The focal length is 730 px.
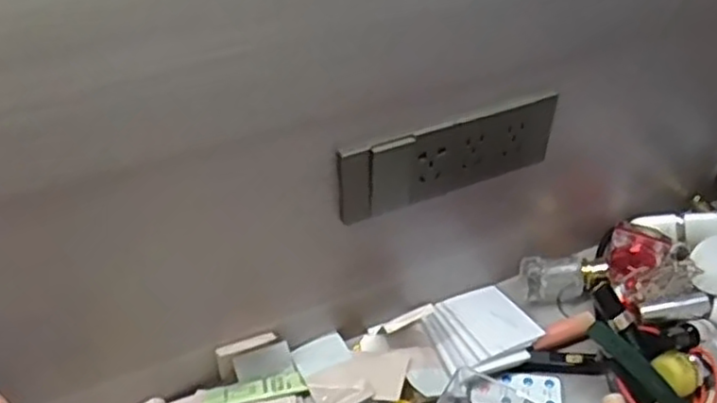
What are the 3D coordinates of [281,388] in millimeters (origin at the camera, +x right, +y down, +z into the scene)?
(-68, 166, 644)

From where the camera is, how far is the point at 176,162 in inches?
21.35

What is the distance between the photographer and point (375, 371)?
64.4 centimetres

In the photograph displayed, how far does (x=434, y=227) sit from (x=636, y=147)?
28.3 centimetres

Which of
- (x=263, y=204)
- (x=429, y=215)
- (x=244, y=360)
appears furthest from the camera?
(x=429, y=215)

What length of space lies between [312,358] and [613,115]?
0.445 meters

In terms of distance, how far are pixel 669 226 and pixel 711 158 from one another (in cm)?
13.2

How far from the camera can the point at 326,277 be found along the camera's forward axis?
0.695m

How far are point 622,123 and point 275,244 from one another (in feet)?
1.469

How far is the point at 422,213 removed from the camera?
0.741 meters

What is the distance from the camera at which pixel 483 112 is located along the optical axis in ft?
1.866

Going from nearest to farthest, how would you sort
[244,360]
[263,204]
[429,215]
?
[263,204], [244,360], [429,215]

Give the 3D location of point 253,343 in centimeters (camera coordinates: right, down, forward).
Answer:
(-9.0, 12.2, 63.2)

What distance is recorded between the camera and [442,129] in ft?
1.868

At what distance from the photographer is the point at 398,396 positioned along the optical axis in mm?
622

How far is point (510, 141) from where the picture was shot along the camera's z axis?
0.610 m

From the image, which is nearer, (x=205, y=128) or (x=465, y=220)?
(x=205, y=128)

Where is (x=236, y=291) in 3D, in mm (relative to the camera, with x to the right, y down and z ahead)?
(-104, 77, 632)

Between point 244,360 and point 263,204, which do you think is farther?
point 244,360

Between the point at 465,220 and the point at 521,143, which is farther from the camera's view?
the point at 465,220

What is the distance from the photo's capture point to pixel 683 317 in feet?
2.246

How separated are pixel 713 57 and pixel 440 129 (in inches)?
13.59

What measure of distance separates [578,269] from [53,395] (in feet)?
1.624
